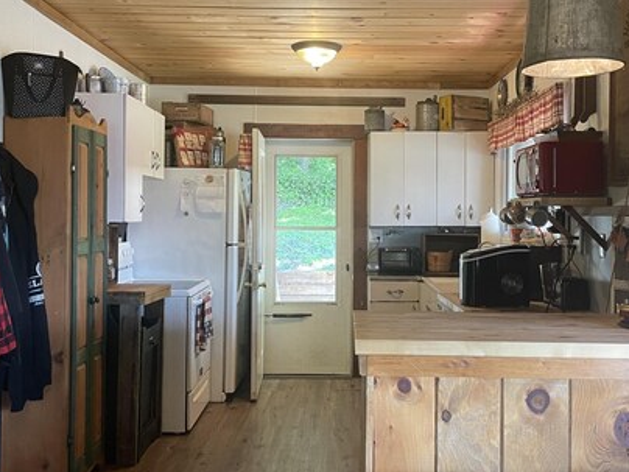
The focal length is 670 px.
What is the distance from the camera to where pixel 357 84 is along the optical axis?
17.4 ft

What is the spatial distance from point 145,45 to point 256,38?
78 cm

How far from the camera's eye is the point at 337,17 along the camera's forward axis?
11.8 feet

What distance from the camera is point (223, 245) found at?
454cm

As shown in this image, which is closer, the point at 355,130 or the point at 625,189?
the point at 625,189

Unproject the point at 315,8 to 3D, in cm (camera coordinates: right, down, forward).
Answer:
(1, -117, 343)

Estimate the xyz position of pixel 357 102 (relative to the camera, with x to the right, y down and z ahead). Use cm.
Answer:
(34, -106, 531)

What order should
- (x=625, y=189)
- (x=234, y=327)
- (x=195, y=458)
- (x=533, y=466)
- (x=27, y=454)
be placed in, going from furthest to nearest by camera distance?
(x=234, y=327) > (x=195, y=458) > (x=27, y=454) > (x=625, y=189) > (x=533, y=466)

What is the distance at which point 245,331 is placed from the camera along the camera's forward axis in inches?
200

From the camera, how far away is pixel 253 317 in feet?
14.7

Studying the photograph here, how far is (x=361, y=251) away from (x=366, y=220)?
25 centimetres

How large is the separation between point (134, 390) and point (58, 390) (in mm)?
524

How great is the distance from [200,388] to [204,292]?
605 mm

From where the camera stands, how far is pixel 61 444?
304 cm

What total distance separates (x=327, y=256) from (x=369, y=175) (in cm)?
80

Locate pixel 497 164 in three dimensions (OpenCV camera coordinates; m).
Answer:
(1.34, -0.53, 4.89)

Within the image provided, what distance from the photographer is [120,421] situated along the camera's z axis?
11.5ft

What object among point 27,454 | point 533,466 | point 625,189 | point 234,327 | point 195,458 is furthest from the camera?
point 234,327

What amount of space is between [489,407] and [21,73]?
8.22 ft

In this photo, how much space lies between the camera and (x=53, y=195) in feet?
9.87

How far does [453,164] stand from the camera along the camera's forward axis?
5013 mm

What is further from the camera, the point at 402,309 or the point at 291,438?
the point at 402,309

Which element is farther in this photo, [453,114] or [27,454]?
[453,114]
